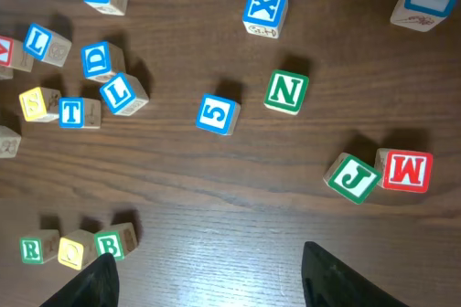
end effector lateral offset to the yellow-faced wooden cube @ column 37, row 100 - left by 17.5 centimeters
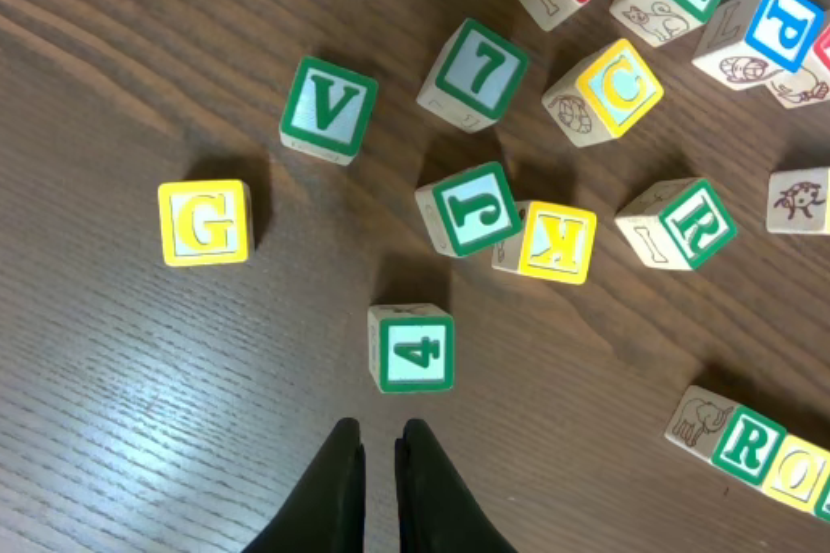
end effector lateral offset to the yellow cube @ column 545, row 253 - right by 6.9 centimeters
